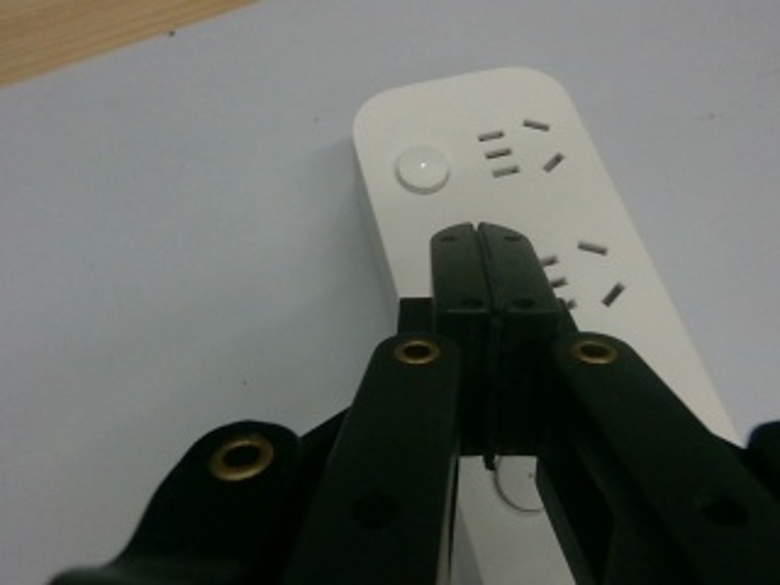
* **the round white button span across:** 15 millimetres
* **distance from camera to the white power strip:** 154 millimetres
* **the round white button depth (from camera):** 150 millimetres
